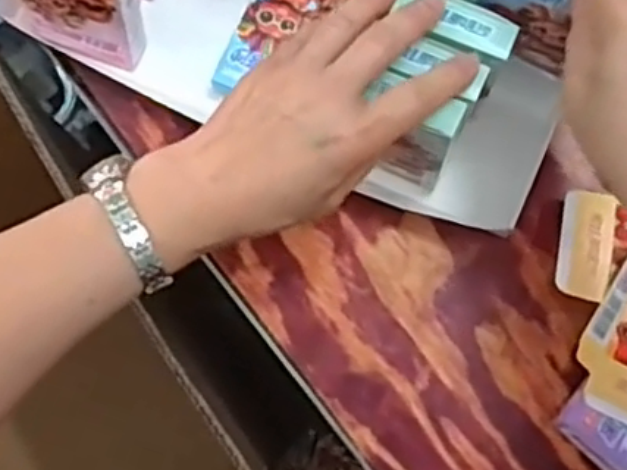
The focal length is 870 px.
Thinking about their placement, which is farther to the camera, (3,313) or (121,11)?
(121,11)

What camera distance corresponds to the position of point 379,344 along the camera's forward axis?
1.686 ft

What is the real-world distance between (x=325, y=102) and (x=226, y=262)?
16.6cm

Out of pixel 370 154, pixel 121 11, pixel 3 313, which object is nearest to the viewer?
pixel 3 313

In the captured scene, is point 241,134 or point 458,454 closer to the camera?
point 241,134

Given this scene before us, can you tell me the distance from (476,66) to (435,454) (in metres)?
0.222

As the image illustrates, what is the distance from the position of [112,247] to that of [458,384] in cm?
23.0

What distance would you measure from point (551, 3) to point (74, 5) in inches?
10.33

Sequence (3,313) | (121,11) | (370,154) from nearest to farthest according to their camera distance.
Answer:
(3,313) → (370,154) → (121,11)

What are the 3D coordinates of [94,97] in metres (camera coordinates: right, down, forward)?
(-0.138, -0.087, 0.550)

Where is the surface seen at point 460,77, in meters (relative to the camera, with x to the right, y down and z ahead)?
(0.074, -0.079, 0.428)

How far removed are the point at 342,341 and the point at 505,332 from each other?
96 millimetres

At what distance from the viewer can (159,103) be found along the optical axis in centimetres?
54.1

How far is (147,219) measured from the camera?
1.246 ft

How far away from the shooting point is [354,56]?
1.330ft

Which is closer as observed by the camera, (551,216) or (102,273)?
(102,273)

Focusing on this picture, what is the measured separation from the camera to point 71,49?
0.527 meters

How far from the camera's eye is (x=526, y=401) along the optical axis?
1.647 feet

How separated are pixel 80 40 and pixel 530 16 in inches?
10.37

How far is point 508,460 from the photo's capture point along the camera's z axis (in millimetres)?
505

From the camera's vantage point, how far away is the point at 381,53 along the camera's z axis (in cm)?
41.0

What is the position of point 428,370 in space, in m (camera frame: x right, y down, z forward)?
(0.067, 0.079, 0.512)

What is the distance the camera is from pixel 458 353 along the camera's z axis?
51.4cm
